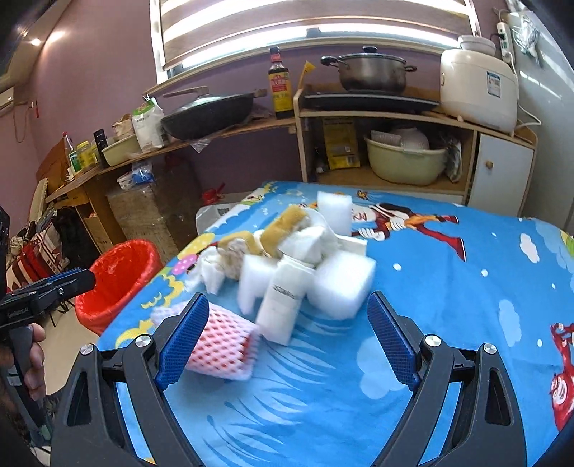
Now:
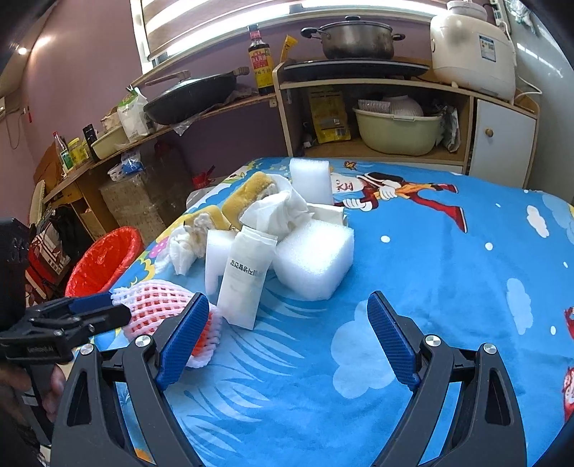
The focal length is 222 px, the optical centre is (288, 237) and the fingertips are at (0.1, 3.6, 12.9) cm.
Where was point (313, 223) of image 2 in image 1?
[341, 253]
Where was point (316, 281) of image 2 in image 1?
[343, 303]
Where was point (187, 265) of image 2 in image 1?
[219, 285]
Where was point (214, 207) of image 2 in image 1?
[248, 233]
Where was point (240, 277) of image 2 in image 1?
[283, 300]
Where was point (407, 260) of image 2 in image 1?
[416, 285]
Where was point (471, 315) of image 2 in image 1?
[469, 332]
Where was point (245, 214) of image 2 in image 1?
[284, 244]
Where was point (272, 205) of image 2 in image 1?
[311, 238]
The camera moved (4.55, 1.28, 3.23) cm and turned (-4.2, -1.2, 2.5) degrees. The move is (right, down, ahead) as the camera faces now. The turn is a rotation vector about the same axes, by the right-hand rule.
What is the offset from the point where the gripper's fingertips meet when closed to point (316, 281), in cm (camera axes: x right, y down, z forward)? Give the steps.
In image 1: (343, 303)
Lens distortion: too large to triangulate
Depth by eye ≈ 18.9 cm
Right of the camera = (x - centre x) × depth / focal length = (316 - 288) × 18.9 / 222 = 2.4 cm
Down from the camera = (y - centre y) × depth / focal length = (281 - 237) × 18.9 / 222 = 3.7 cm
Offset = (right, down, depth) - fingertips = (2.4, 3.7, 18.9) - (0.1, 3.6, 12.9) = (2.3, 0.1, 6.0) cm
Between the fingers? no
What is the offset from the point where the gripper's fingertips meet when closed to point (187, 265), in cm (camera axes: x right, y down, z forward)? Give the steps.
In image 1: (219, 285)
Lens distortion: too large to triangulate
Depth by eye ≈ 27.5 cm
Right of the camera ≈ -13.6 cm
Down from the camera ≈ 3.8 cm
Offset = (right, down, depth) - fingertips = (-13.6, 3.8, 27.5) - (0.1, 3.6, 12.9) = (-13.7, 0.2, 14.6) cm
Between the fingers? no
